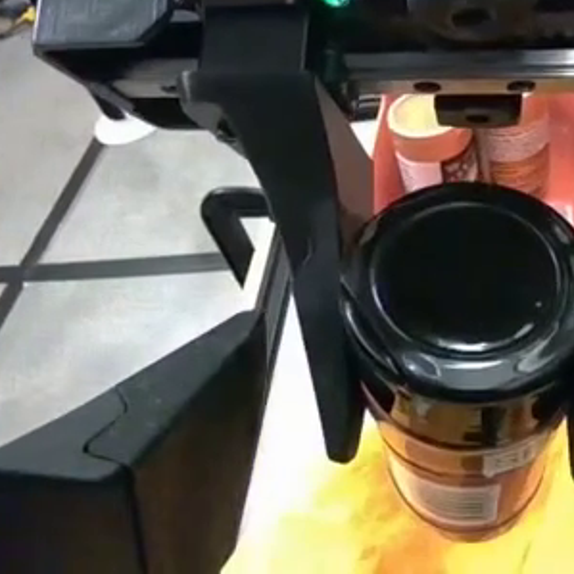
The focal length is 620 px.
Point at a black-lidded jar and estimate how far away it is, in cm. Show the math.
Location: (471, 296)
Endpoints: (345, 316), (566, 391)
Size in the image = sqrt((566 - 345)^2 + (391 - 316)^2) = 233 px
Real size ≈ 3.9 cm
Distance = focal length * real size / size in the image = 620 * 3.9 / 233 = 10.4 cm
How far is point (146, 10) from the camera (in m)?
0.117
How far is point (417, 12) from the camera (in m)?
0.112
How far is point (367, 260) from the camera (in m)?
0.113
